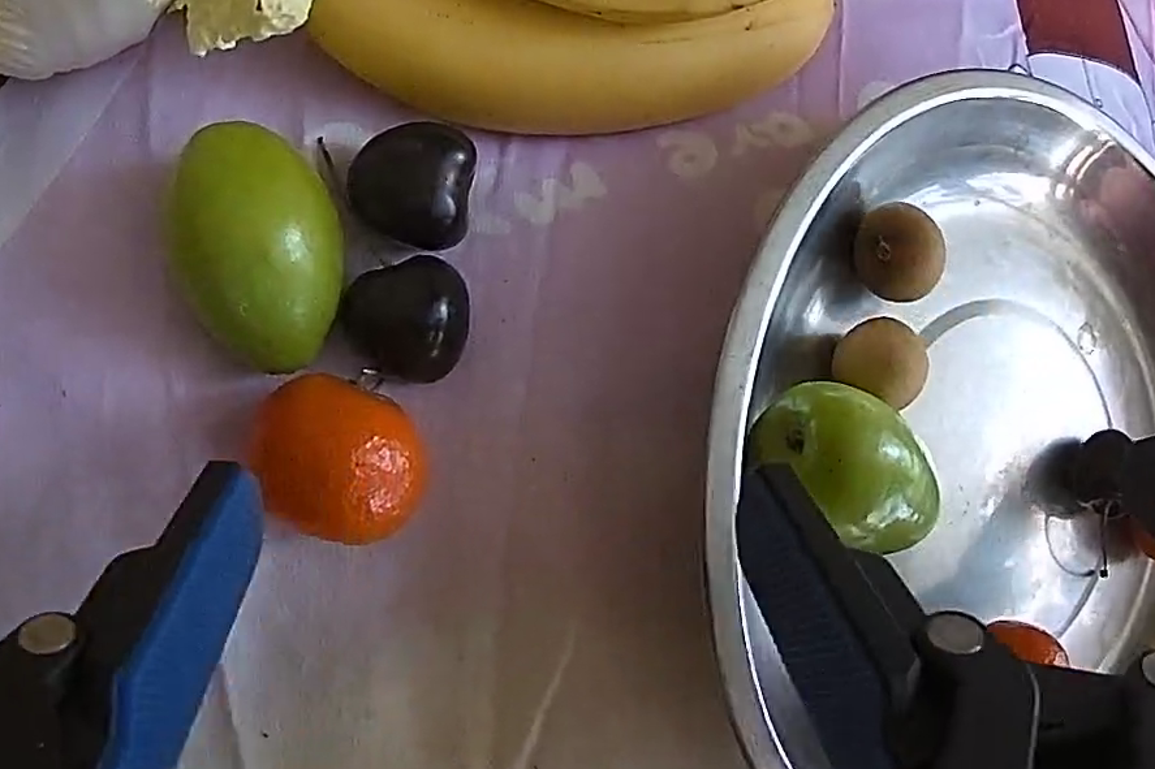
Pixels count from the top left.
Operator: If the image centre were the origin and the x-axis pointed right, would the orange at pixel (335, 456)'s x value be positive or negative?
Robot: Negative
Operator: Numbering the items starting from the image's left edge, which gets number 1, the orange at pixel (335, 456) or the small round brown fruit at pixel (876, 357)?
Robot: The orange
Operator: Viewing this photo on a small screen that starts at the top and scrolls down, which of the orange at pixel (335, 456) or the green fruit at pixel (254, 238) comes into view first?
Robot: The green fruit
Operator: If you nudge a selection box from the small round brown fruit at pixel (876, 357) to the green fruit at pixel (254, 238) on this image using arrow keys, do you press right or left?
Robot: Left
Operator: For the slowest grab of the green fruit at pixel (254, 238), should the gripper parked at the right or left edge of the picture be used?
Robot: Right
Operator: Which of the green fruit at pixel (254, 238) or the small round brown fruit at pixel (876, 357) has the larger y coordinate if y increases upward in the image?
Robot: The green fruit
